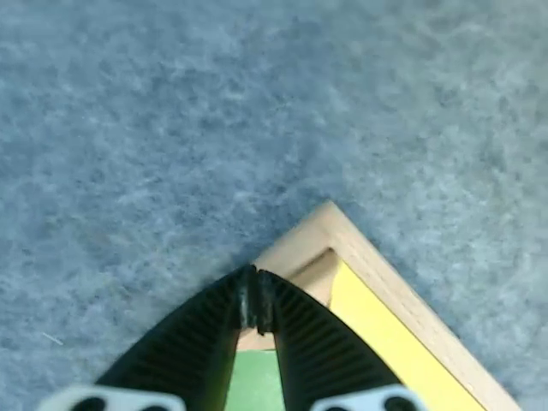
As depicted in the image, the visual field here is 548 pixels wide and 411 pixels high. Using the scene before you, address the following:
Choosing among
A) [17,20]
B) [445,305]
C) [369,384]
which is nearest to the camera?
[369,384]

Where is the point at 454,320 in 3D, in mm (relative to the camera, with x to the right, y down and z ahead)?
(62, 42, 141)

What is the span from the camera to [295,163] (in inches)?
4.84

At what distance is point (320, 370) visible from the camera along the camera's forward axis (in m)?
0.09

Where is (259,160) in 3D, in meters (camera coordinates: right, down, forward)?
(-0.008, -0.014, 0.122)

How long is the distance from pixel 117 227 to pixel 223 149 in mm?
44

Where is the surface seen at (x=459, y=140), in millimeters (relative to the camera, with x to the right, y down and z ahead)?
(56, -21, 123)

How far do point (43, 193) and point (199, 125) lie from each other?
55 millimetres

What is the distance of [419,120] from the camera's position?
0.396 ft

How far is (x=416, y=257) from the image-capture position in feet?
0.44

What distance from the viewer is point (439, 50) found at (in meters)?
0.12

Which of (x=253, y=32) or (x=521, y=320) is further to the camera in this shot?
(x=521, y=320)

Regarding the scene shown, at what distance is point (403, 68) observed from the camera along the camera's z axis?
0.12 meters

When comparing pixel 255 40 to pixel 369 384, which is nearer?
pixel 369 384

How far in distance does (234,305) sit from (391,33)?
0.297 ft

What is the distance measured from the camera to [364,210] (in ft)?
0.42

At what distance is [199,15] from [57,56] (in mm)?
43

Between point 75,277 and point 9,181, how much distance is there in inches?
1.46

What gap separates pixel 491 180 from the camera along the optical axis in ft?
0.42

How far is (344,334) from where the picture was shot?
0.310 ft

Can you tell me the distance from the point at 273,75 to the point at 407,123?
4.4cm

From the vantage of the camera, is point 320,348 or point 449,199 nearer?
point 320,348

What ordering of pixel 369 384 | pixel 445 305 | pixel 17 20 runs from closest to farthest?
pixel 369 384, pixel 17 20, pixel 445 305
